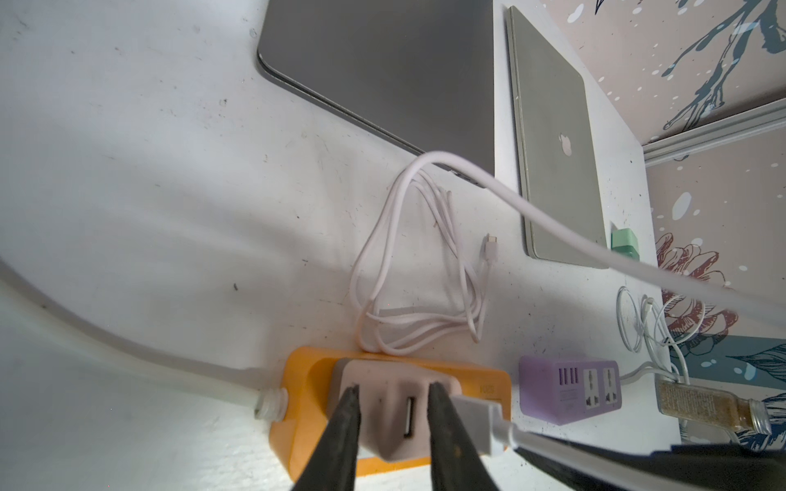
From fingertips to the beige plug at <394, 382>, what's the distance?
0.7 cm.
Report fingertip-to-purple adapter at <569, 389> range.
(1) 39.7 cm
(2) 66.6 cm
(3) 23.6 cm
(3)
